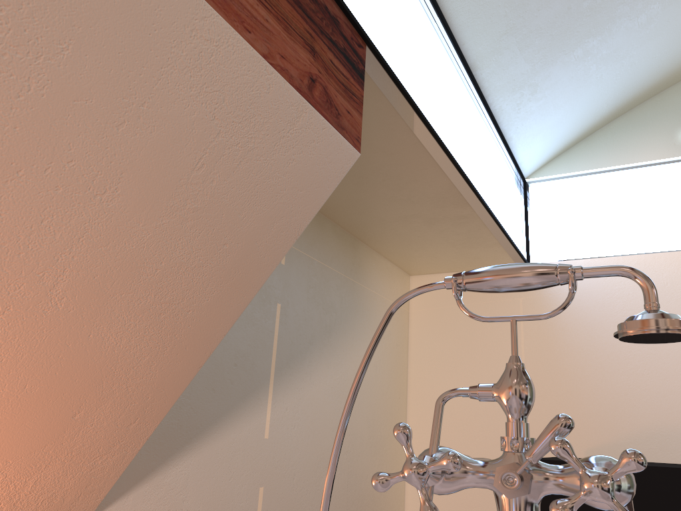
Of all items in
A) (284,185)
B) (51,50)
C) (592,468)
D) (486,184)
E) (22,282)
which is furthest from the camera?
(486,184)

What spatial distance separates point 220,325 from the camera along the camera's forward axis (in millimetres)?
1570

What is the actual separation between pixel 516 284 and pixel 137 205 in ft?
2.71

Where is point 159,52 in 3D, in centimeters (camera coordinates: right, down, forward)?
(-32, -40, 105)

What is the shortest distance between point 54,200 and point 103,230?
122 mm

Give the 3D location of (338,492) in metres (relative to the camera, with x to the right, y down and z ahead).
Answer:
(-0.01, 1.07, 2.96)

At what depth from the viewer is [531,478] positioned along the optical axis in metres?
0.56

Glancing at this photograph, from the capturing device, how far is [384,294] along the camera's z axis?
12.1 feet

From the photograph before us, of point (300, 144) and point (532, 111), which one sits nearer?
point (300, 144)

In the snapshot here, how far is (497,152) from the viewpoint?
3.45 m

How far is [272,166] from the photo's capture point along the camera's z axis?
1.38 m

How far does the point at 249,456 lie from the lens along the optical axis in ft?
7.67

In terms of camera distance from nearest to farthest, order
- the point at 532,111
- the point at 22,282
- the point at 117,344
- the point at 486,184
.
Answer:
the point at 22,282 < the point at 117,344 < the point at 486,184 < the point at 532,111

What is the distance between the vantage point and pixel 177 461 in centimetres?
199

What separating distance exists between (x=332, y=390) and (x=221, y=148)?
6.32 ft

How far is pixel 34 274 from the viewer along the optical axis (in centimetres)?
110

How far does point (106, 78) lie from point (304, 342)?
1.89 meters

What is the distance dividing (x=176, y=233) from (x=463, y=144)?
1807mm

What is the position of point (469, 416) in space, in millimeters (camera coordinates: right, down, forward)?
(797, 849, 3651)

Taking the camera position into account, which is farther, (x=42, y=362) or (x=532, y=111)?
(x=532, y=111)

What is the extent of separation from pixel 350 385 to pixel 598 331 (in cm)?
151

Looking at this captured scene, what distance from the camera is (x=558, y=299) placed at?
3.60m

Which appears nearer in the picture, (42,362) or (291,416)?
(42,362)
